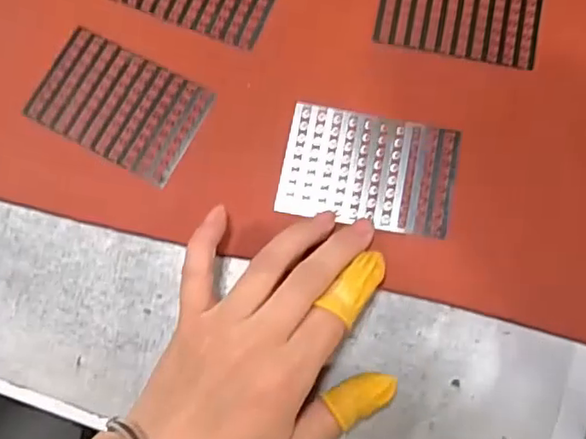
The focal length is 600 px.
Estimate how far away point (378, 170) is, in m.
0.30
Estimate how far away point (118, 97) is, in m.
0.30
